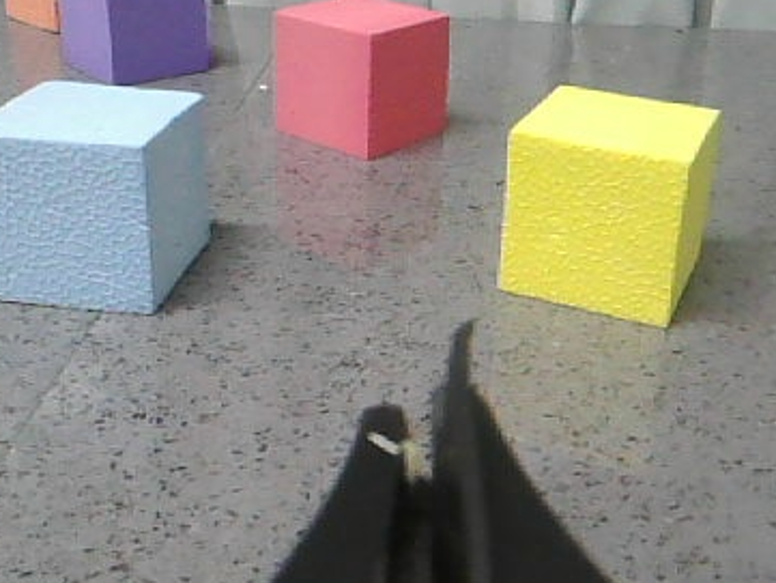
1. Treating the picture as a map oriented with north at the top, which is further south: the yellow cube at (609, 173) or the red cube at (360, 57)?
The yellow cube
2. From which side should air be blown at the yellow cube at (609, 173) to move it away from the photo's middle, right or left?
Left
3. Which side of the yellow cube at (609, 173) is the inner side, facing the red cube at (360, 57), in the image, left or right?
Left
